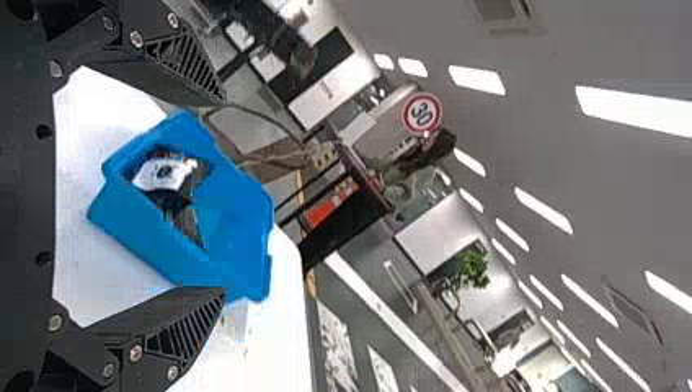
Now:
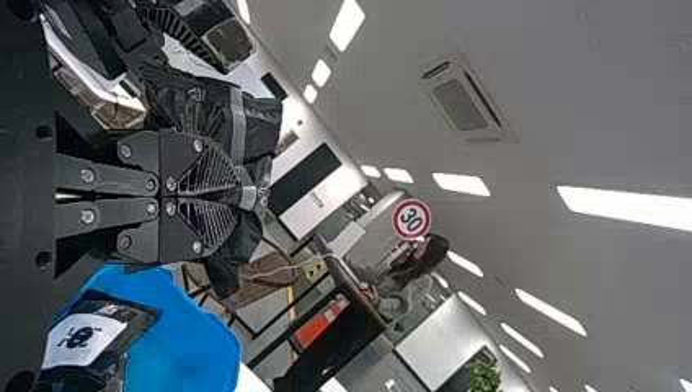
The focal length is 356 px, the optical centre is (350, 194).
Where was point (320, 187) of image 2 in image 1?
[330, 76]
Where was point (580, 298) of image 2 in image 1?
[574, 199]
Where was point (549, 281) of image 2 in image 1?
[548, 182]
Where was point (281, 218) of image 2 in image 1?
[289, 106]
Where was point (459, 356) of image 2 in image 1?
[452, 246]
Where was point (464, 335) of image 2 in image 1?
[460, 228]
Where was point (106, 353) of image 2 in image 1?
[186, 184]
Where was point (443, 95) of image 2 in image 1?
out of view
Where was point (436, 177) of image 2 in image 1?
[452, 70]
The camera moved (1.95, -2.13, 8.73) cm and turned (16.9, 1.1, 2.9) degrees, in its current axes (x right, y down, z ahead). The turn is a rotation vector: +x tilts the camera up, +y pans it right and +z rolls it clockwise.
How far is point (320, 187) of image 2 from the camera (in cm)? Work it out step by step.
In image 1: (330, 76)
Lens distortion: small
Corrected for the turn = (330, 76) rotated by (-16.9, -1.1, -2.9) degrees = (321, 186)
Shift in x = 321 - 320 = 1 px, too small to triangulate
Depth by eye ≈ 757.2 cm
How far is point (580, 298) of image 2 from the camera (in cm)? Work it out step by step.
In image 1: (574, 199)
Lens distortion: small
Corrected for the turn = (574, 199) rotated by (-16.9, -1.1, -2.9) degrees = (577, 295)
Shift in x = 577 - 580 = -3 px, too small to triangulate
Depth by eye ≈ 401.9 cm
